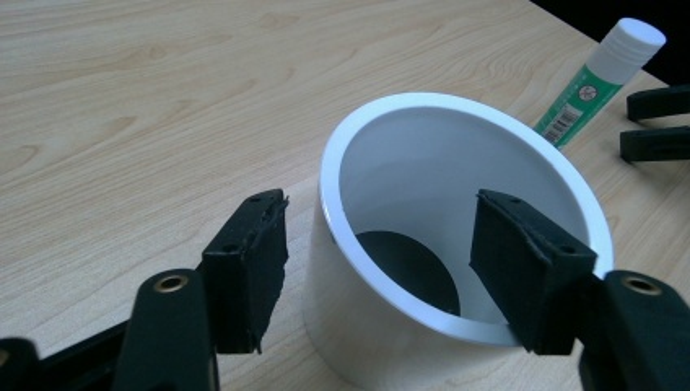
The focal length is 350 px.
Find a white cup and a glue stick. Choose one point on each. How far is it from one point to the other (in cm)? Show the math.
White cup: at (425, 147), depth: about 13.7 cm
Glue stick: at (633, 41), depth: about 18.6 cm
Gap in the image plane: about 13.7 cm
Depth gap = 18.6 - 13.7 = 4.9 cm
Total distance = sqrt(gap in the image plane^2 + depth gap^2) = sqrt(13.7^2 + 4.9^2) = 14.5 cm
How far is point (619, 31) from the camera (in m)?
0.19
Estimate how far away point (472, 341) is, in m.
0.08
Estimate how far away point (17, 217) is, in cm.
17.1
